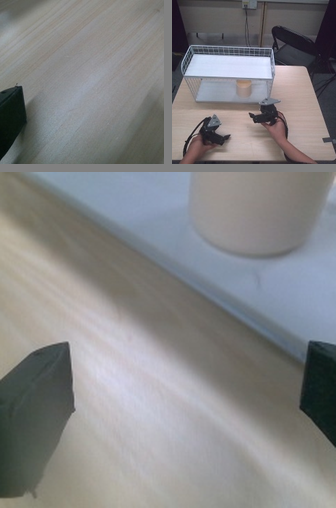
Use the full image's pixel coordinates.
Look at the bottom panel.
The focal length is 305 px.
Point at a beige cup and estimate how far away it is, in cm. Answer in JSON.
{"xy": [259, 207], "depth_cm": 16.9}
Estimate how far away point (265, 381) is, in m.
0.159
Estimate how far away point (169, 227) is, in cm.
21.4
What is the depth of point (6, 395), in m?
0.068
